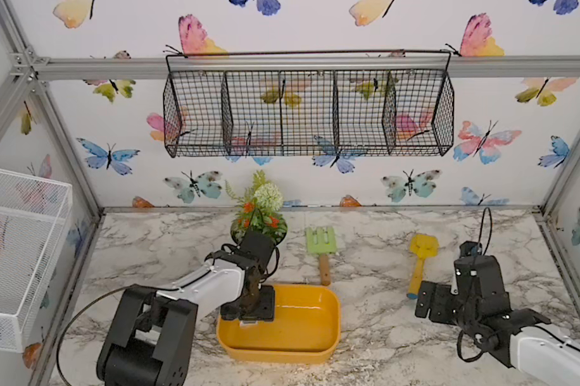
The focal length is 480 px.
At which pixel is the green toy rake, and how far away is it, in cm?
(321, 241), 117.1 cm
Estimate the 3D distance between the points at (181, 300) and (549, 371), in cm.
45.3
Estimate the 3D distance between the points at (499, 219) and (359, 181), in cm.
37.1
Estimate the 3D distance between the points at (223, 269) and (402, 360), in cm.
45.2
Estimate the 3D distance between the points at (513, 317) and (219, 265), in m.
0.431
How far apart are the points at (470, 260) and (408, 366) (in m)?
0.321
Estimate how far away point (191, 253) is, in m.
1.150
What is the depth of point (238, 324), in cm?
100.6
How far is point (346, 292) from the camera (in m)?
1.084
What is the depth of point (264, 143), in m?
1.115
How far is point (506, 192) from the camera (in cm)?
123.9
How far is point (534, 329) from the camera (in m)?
0.618
